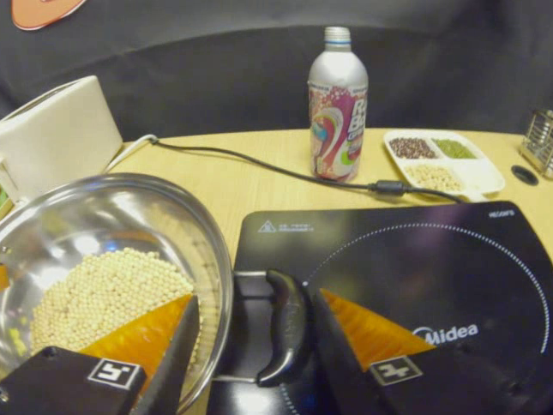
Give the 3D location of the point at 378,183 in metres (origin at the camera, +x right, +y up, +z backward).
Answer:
(0.116, 0.030, -0.295)

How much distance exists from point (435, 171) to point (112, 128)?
0.510 metres

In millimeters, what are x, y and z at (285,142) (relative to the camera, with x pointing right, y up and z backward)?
(16, 113, -416)

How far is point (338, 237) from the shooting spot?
200 millimetres

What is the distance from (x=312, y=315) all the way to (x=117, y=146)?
452mm

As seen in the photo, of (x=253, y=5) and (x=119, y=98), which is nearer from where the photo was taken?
(x=253, y=5)

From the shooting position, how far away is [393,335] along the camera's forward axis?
0.096 m

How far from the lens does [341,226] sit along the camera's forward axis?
0.682 feet

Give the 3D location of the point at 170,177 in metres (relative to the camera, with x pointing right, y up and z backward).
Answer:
(-0.149, 0.048, -0.363)

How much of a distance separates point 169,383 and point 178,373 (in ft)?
0.042

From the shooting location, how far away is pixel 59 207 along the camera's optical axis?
0.216 m

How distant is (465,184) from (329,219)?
0.211 m

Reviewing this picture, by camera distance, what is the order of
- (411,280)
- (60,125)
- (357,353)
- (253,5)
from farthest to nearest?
(253,5)
(60,125)
(411,280)
(357,353)

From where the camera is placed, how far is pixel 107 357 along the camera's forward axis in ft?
0.241

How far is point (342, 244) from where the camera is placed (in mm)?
194

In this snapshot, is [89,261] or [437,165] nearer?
[89,261]

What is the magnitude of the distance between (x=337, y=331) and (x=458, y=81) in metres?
0.627

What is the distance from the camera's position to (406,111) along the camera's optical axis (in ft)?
1.687

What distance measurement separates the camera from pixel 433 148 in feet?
1.151

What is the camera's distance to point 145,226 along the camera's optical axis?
22.4 cm

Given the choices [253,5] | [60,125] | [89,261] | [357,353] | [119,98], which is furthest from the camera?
[119,98]

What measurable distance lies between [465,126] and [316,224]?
0.576 metres

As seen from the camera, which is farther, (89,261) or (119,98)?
(119,98)
